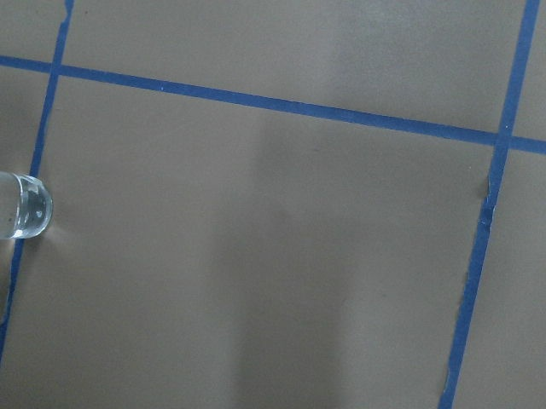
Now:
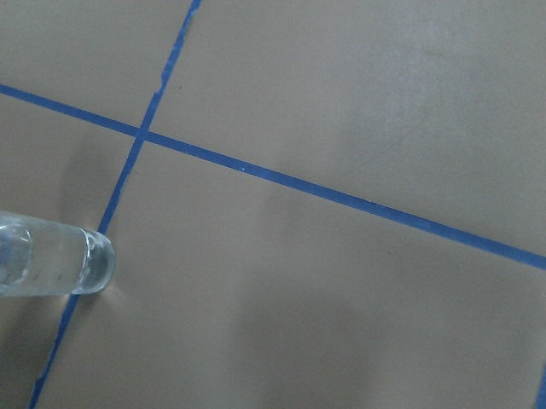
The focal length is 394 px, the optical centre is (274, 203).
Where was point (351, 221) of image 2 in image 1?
[276, 126]
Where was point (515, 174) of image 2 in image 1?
[435, 50]
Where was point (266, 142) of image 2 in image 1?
[181, 57]
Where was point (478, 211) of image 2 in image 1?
[400, 95]
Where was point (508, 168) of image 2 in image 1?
[427, 45]
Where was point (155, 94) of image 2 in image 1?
[62, 24]
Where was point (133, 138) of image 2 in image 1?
[47, 75]
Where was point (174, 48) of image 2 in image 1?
out of view
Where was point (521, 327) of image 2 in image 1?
[450, 203]
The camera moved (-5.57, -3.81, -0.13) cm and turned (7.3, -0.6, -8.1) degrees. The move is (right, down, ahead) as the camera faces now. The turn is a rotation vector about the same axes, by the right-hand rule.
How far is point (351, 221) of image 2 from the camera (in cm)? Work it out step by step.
In image 1: (276, 126)
Lens distortion: small
Corrected for the turn = (276, 126) rotated by (-7.3, 0.6, 8.1) degrees = (287, 178)
Parallax in x = 287 - 351 = -64 px
Pixels from centre = 287 - 274 = 13 px
Depth = (focal length * move right - pixels from centre * move ahead) / parallax = (394 * (-5.57) - 13 * (-0.13)) / (-64) = (-2194.58 - (-1.69)) / (-64) = -2192.89 / (-64) = 34.3 cm
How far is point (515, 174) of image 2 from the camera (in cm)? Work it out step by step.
In image 1: (435, 50)
Lens distortion: small
Corrected for the turn = (435, 50) rotated by (-7.3, 0.6, 8.1) degrees = (450, 128)
Parallax in x = 450 - 515 = -65 px
Pixels from centre = 450 - 274 = 176 px
Depth = (focal length * move right - pixels from centre * move ahead) / parallax = (394 * (-5.57) - 176 * (-0.13)) / (-65) = (-2194.58 - (-22.88)) / (-65) = -2171.7 / (-65) = 33.4 cm
